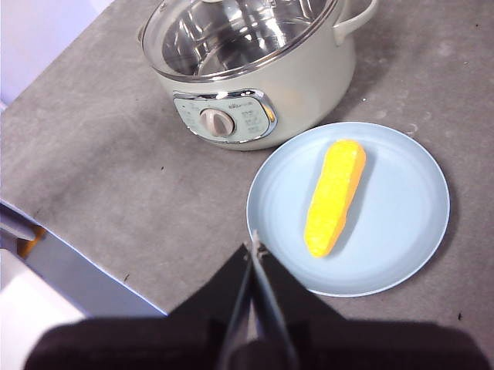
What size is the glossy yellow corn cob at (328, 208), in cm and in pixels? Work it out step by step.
True span ~ 12.7 cm
Edges: (313, 255), (351, 140)
Span in pixels = sqrt((351 - 313)**2 + (255 - 140)**2) = 121 px
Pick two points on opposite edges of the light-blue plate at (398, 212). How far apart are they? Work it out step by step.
True span ~ 19.6 cm
Edges: (284, 143), (419, 268)
Span in pixels = sqrt((419 - 284)**2 + (268 - 143)**2) = 184 px
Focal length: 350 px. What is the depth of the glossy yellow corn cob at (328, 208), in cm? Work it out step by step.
Distance from the camera = focal length * true span / span in pixels = 350 * 12.7 / 121 = 36.7 cm
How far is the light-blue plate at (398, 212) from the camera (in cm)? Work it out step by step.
Distance from the camera = focal length * true span / span in pixels = 350 * 19.6 / 184 = 37.3 cm
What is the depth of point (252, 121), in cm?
37.7
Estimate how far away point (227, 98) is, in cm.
35.7
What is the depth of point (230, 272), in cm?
10.2
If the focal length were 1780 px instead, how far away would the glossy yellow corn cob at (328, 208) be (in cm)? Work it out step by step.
Distance from the camera = focal length * true span / span in pixels = 1780 * 12.7 / 121 = 186.8 cm
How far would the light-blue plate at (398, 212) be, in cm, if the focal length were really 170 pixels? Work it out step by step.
Distance from the camera = focal length * true span / span in pixels = 170 * 19.6 / 184 = 18.1 cm
